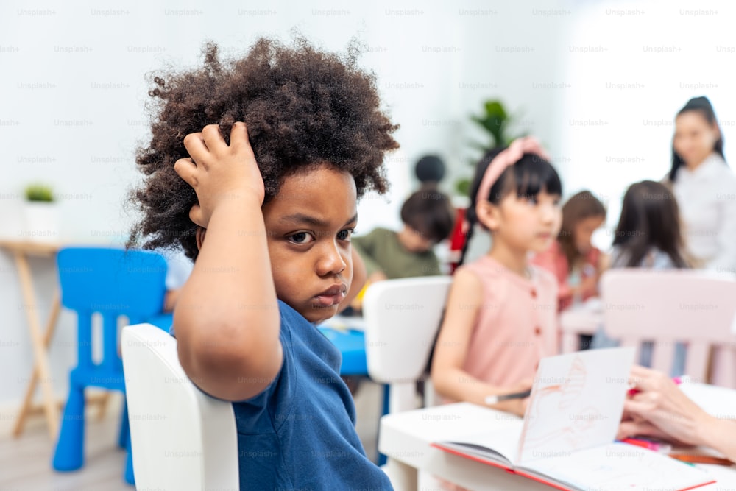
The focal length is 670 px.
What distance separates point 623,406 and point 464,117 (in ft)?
16.4

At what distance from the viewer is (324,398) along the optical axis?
67 cm

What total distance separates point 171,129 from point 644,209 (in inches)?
87.6

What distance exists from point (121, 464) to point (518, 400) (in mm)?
2027

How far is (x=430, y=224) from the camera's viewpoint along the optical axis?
2867 millimetres

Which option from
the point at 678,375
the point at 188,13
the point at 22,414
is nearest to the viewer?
the point at 678,375

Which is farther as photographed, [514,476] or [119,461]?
[119,461]

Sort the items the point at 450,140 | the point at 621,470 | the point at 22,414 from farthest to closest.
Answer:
the point at 450,140, the point at 22,414, the point at 621,470

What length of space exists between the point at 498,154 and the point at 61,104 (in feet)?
7.62

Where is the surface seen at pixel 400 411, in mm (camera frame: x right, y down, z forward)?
(69, 350, 1411)

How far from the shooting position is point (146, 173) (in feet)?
2.53

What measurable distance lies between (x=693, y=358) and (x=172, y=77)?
1.85 m

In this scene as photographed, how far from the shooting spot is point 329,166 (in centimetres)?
72

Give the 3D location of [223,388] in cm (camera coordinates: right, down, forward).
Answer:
(-11, 11, 53)

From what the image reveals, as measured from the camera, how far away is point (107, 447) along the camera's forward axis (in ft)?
9.04

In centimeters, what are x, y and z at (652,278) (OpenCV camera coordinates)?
(88, 10, 207)

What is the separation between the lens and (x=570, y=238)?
3.14 m

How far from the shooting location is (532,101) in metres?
5.77

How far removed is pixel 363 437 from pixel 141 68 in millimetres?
2112

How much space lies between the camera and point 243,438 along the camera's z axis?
0.61 meters

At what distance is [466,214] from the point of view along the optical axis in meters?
1.79

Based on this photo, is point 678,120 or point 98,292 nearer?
point 98,292

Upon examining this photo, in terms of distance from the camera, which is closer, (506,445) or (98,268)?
(506,445)
